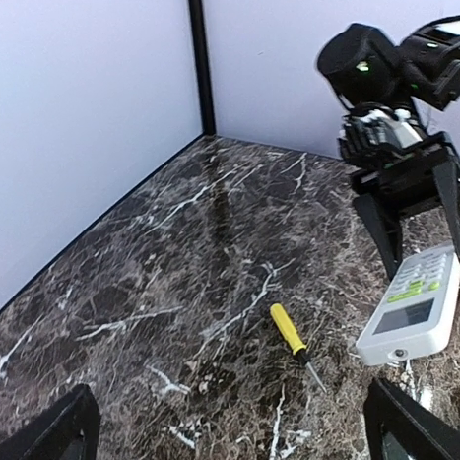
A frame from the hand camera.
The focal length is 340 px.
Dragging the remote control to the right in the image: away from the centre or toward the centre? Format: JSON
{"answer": "away from the centre"}
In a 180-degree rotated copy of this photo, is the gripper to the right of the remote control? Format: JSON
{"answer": "yes"}
